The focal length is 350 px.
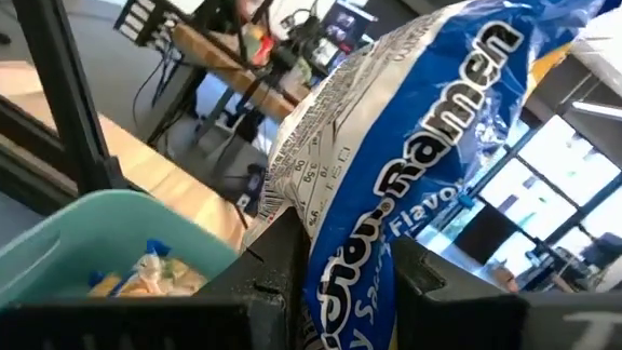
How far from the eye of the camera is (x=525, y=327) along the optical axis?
1.55 inches

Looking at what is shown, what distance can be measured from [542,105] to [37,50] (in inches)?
191.73

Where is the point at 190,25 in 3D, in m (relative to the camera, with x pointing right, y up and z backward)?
(-0.446, 0.554, -1.279)

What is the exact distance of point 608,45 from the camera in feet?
11.919

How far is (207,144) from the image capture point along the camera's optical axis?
7.510 ft

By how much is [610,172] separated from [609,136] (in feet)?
1.318

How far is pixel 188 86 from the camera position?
1.363 m

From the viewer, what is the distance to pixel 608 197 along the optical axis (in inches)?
150.31

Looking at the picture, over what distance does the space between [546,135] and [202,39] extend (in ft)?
13.419

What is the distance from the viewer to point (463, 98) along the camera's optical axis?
76 millimetres

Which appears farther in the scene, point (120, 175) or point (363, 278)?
point (120, 175)

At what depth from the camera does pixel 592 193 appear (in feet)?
12.691

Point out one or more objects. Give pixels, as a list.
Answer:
- blue packet (410, 178)

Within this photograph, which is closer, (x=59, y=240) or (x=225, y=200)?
(x=59, y=240)

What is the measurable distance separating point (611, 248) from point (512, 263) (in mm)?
858

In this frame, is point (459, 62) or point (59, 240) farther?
point (59, 240)

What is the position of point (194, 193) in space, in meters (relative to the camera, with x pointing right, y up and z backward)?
(-0.139, -0.022, -0.420)

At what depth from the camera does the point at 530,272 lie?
3.710 m
